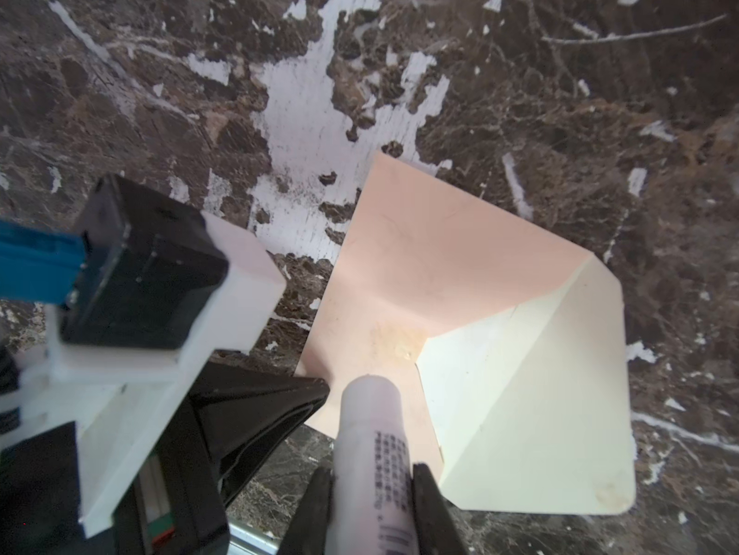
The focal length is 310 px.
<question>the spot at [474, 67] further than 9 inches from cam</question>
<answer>no</answer>
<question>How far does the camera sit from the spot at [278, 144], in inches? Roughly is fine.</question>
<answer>6 inches</answer>
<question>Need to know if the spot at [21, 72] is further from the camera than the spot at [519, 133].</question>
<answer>yes</answer>
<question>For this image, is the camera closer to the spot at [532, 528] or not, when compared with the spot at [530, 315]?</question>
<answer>no</answer>
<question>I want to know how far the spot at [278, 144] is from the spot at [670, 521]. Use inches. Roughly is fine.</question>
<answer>12 inches</answer>
